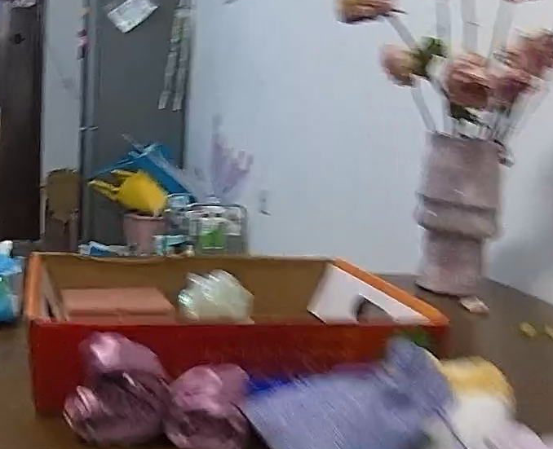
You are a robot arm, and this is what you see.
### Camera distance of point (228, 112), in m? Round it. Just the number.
2.7

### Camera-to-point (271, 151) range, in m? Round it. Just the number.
2.2

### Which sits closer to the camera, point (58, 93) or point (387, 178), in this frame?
point (387, 178)

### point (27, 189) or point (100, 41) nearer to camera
point (100, 41)

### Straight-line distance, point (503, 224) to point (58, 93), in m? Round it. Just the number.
4.3

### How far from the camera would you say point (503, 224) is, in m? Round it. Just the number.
1.1

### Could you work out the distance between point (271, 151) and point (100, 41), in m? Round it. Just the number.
1.5

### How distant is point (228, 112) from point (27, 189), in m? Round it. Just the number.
2.7

